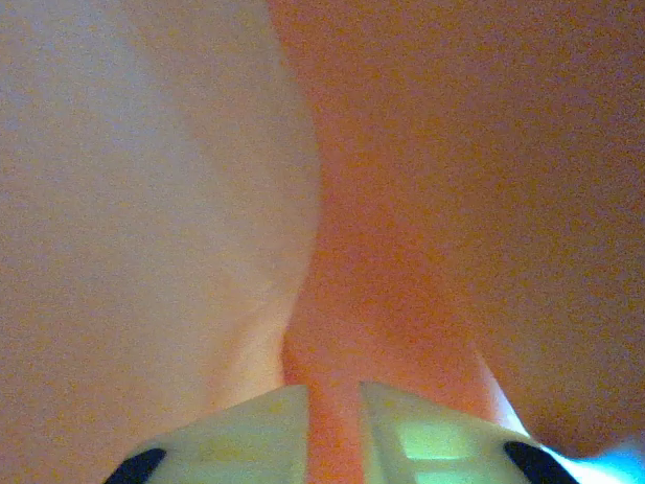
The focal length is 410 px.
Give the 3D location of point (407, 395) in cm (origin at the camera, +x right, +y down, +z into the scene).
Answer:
(1.7, 3.1, 8.1)

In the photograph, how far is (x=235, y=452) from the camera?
0.07m

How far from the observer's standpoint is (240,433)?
2.83 inches

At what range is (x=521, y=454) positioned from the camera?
0.198ft

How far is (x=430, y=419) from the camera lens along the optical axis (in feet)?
0.24

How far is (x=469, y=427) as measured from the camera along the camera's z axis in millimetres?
69

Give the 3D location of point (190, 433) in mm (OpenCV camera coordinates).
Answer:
(-22, 33, 69)

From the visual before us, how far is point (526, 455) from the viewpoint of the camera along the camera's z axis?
6.0cm

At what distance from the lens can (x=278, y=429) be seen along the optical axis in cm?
7.0

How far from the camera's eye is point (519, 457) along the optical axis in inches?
2.35

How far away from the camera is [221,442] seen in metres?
0.07

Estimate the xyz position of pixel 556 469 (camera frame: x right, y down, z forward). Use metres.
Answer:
(0.033, 0.032, 0.057)
